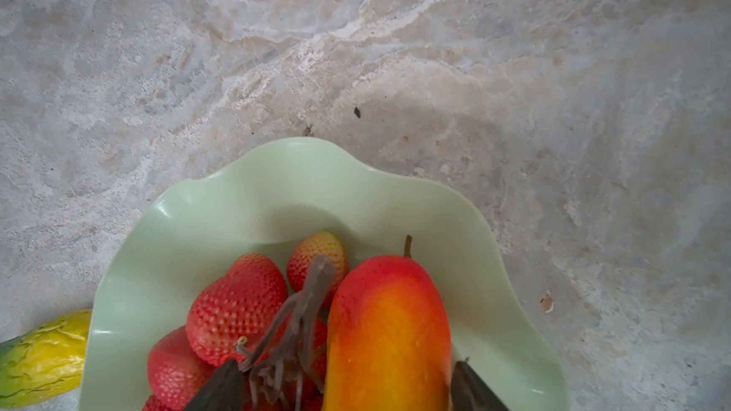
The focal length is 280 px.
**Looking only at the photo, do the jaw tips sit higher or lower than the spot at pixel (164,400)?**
Higher

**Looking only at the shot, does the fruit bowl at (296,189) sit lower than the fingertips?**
No

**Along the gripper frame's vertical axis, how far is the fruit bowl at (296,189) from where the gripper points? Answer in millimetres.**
Up by 35 mm

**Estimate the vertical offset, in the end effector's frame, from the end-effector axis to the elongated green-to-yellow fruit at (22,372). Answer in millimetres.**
Down by 74 mm

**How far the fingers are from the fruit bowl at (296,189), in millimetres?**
Approx. 84 mm

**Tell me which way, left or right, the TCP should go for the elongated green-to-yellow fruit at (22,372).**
Left

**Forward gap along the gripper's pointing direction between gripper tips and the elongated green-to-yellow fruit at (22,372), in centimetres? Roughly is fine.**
Approx. 6 cm

